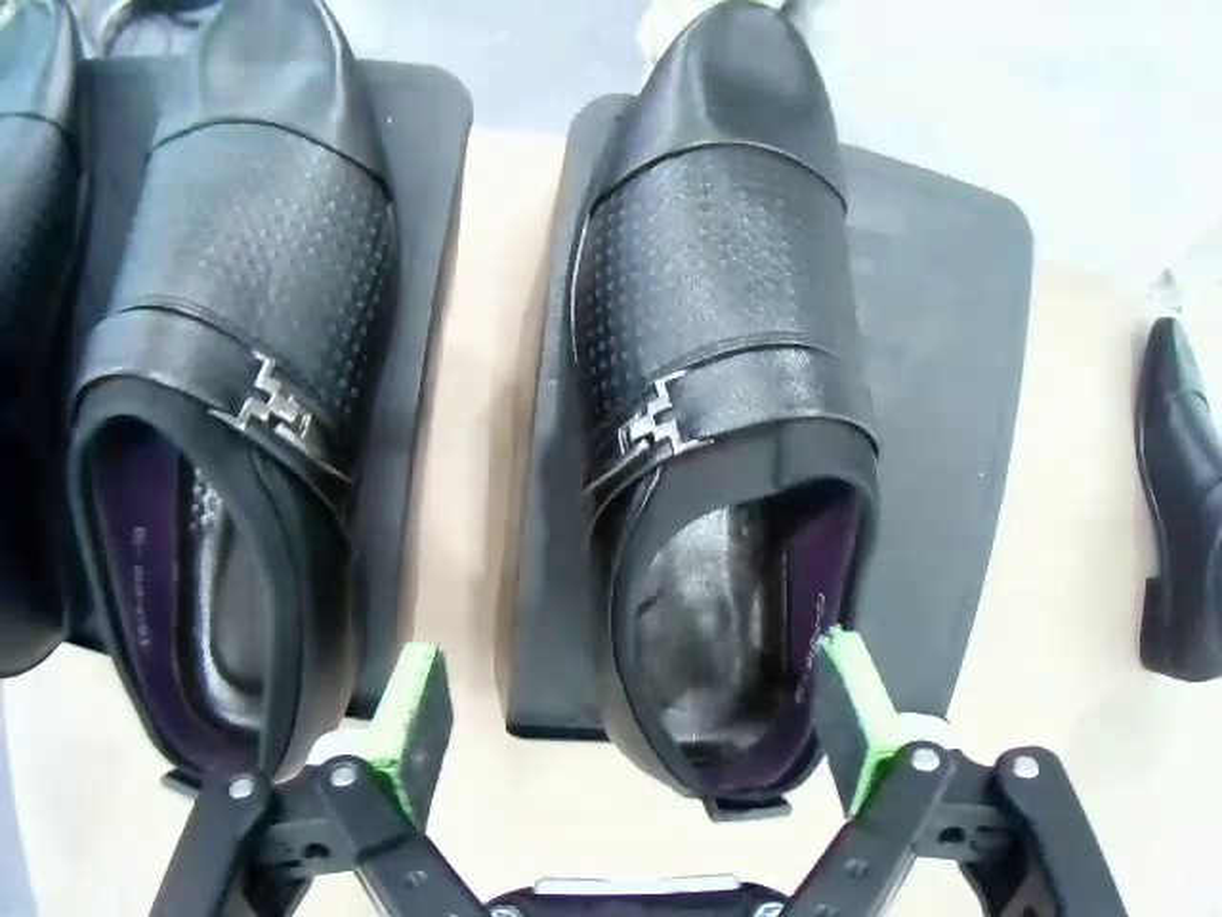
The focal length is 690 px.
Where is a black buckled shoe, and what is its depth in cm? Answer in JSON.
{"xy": [732, 486], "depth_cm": 16.6}
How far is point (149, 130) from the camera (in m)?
0.20
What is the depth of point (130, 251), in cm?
16.3
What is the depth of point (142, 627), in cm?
17.9
